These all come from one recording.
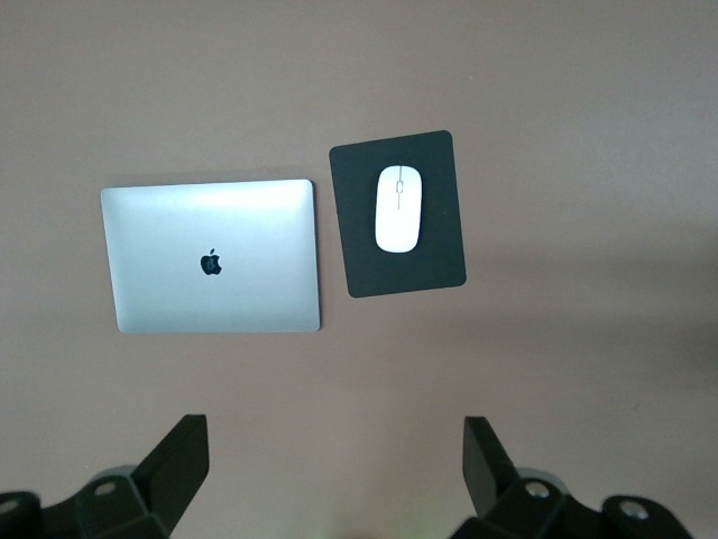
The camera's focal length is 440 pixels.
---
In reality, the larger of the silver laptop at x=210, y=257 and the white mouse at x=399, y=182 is the silver laptop.
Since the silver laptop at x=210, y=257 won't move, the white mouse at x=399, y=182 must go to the left in the image to meet it.
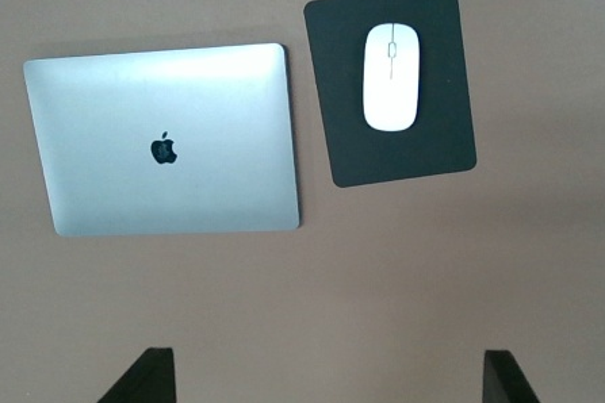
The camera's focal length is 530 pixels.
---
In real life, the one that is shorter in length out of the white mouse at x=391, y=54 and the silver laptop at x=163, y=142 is the white mouse.
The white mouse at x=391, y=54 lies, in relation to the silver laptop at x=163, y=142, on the right side of it in the image.
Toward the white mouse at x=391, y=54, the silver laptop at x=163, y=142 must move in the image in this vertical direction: up.
